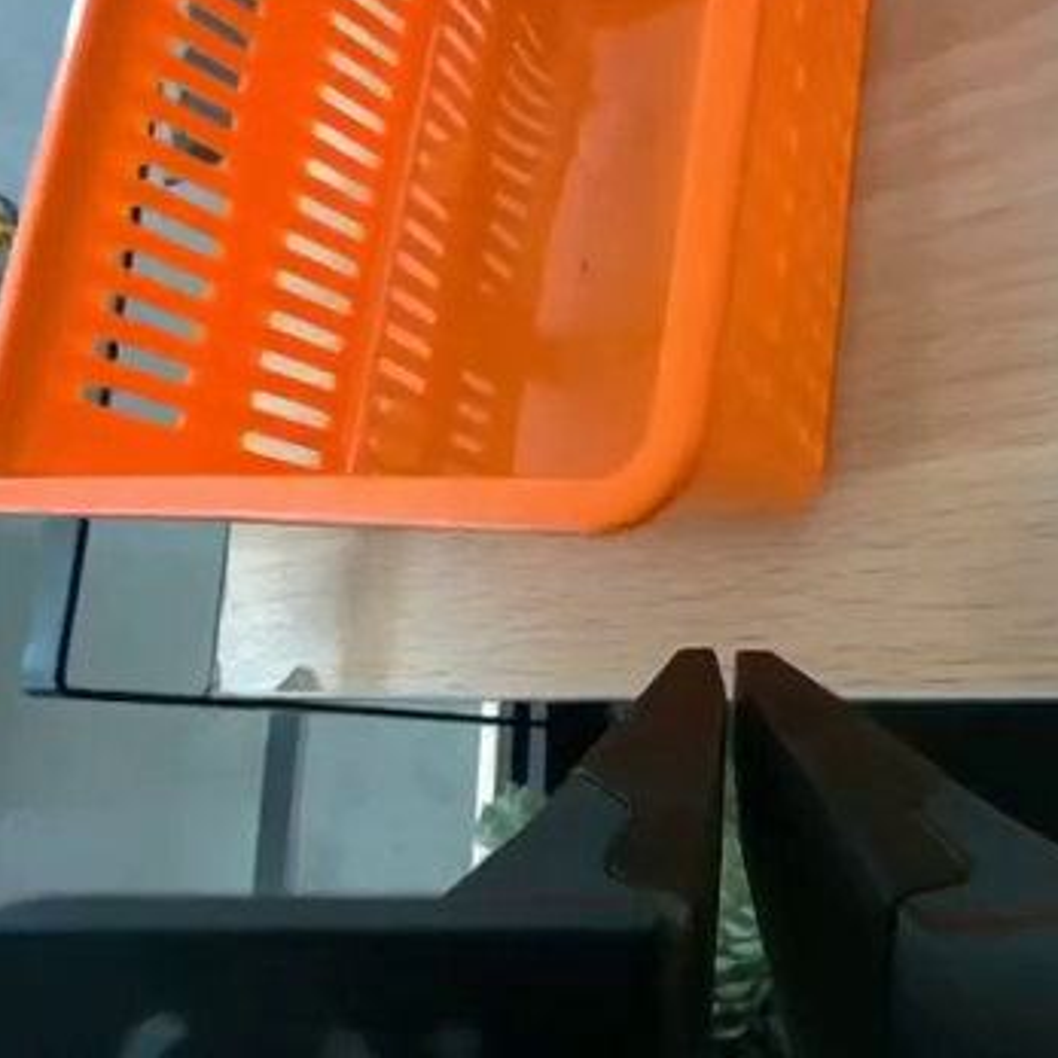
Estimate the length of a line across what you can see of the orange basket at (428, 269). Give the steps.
True size ≈ 11.5 cm
Edge pixels: (19, 245), (843, 245)
Size in the image = 843 - 19 = 824 px
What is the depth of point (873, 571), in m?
0.127
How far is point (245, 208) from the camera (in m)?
0.161
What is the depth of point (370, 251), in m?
0.175
